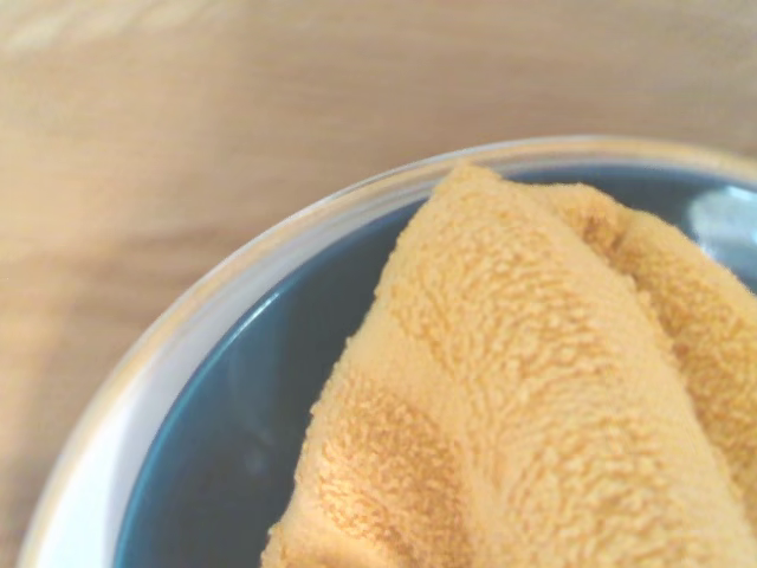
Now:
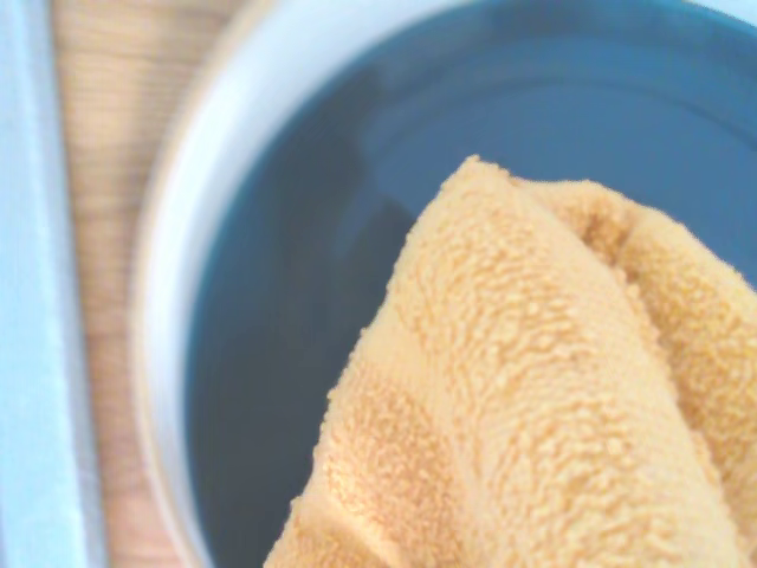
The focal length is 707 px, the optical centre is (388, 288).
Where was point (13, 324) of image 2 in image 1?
out of view
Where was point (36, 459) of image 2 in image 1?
out of view
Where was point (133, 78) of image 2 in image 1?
[24, 387]
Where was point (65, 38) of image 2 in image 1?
out of view
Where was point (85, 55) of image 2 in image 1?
out of view
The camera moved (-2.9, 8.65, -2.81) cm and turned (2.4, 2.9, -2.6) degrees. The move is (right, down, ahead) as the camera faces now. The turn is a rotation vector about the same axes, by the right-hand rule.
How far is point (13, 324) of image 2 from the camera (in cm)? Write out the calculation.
In image 1: out of view, so can't triangulate
Estimated depth ≈ 19.4 cm
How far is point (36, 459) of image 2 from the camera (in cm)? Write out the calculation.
In image 1: out of view, so can't triangulate
Estimated depth ≈ 19.4 cm
